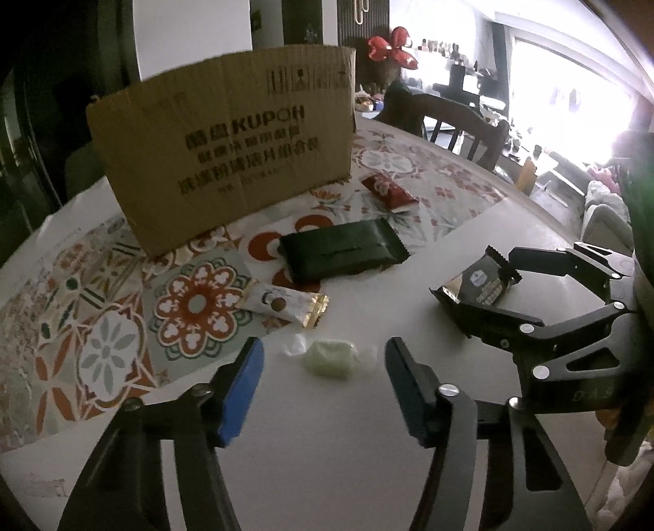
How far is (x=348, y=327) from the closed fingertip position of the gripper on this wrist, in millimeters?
24

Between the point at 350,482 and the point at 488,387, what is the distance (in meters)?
0.095

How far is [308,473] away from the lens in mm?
95

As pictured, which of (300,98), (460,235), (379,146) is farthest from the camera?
(379,146)

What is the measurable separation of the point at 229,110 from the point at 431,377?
20.5cm

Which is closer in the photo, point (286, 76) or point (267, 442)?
point (267, 442)

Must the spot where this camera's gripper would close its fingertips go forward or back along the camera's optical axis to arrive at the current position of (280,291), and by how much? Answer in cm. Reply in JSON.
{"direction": "forward", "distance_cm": 2.4}

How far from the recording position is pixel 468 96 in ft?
7.788

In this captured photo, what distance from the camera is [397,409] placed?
0.377 ft

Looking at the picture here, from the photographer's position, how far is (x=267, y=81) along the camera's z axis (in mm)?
146

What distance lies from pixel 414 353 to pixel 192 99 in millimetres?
222

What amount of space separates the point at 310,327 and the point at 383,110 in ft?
2.245

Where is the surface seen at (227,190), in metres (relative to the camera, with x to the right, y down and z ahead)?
(-0.082, -0.075, 0.195)

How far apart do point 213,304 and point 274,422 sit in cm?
9.0

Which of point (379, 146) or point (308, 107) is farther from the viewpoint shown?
point (379, 146)

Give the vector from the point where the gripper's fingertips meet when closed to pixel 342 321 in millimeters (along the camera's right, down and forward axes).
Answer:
(11, -8, 21)

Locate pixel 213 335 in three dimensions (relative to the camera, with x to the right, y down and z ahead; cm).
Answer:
(-7.0, 3.7, 14.6)

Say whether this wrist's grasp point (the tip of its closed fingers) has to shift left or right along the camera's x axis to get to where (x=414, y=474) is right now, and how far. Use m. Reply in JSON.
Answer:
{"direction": "right", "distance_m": 0.045}

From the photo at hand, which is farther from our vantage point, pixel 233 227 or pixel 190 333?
pixel 233 227

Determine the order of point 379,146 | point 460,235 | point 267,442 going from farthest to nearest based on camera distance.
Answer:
point 379,146 → point 460,235 → point 267,442

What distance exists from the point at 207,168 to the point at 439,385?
20.5 centimetres

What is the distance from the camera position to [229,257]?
0.632ft

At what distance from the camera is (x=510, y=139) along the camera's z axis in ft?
4.661

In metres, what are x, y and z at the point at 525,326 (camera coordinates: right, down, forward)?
(0.089, 0.021, 0.083)

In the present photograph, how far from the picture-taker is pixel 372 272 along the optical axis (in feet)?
0.581

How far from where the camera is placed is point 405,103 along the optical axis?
534mm

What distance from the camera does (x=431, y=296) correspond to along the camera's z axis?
163mm
